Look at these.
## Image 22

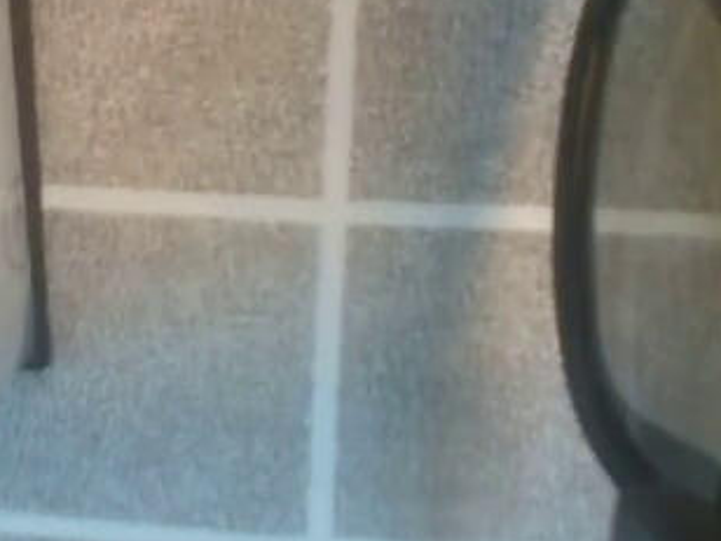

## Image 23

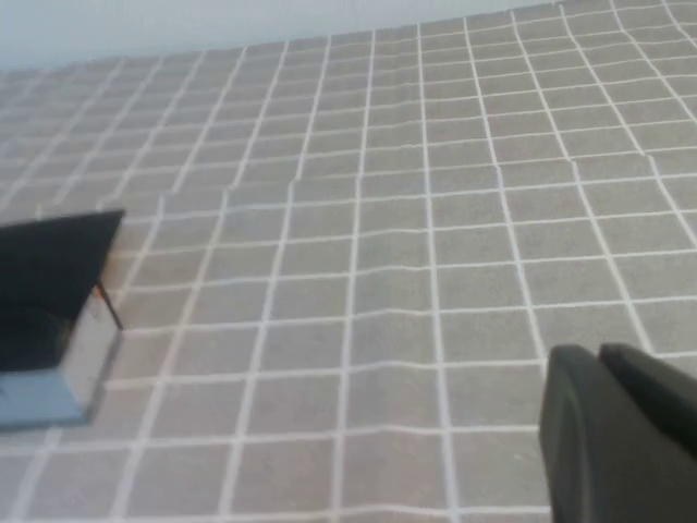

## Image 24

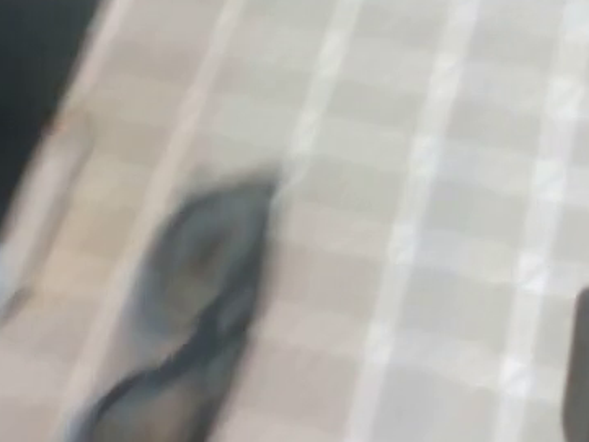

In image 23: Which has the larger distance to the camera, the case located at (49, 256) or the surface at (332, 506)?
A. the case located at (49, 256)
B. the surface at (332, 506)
A.
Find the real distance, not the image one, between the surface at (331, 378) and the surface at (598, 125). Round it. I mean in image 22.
4 cm
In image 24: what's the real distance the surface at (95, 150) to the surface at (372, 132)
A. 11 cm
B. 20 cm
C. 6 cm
A.
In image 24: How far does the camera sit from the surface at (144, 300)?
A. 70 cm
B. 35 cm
B.
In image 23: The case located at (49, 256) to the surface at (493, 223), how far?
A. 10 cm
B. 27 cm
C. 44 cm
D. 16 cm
B.
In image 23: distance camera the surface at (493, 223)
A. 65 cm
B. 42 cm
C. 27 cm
B.
